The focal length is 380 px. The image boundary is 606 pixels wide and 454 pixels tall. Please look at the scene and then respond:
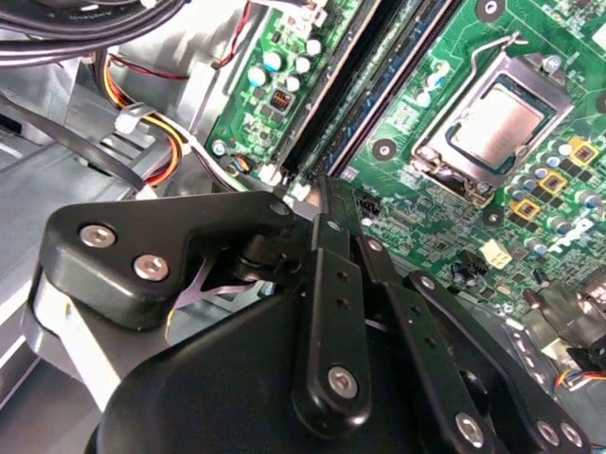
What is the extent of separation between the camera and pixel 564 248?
218mm

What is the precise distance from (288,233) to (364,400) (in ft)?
0.21

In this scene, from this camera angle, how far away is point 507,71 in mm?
166

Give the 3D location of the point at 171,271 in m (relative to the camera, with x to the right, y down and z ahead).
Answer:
(-0.027, 0.010, 0.076)

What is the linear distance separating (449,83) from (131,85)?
0.16 m

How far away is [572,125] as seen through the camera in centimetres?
18.0

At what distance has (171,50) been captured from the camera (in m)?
0.19

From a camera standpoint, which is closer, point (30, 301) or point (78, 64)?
point (30, 301)

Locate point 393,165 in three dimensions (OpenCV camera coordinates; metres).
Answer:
(0.048, -0.031, 0.198)

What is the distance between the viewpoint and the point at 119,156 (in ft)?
0.67

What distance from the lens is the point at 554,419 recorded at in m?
0.09

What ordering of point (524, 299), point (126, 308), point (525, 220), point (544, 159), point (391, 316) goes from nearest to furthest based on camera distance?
point (126, 308) < point (391, 316) < point (544, 159) < point (525, 220) < point (524, 299)

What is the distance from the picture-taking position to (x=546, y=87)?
0.17m

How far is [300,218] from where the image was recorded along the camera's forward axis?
0.437 ft

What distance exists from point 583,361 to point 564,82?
0.15m

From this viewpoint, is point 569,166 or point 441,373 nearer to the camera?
point 441,373

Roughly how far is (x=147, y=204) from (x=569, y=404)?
0.24m

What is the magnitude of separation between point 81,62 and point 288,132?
92mm

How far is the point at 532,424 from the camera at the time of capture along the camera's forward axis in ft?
0.27

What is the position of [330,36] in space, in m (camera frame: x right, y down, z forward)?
(0.013, -0.081, 0.161)

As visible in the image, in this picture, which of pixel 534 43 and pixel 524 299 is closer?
pixel 534 43

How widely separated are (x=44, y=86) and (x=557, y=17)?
0.21 metres

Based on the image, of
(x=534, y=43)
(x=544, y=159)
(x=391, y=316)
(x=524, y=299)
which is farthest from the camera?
(x=524, y=299)
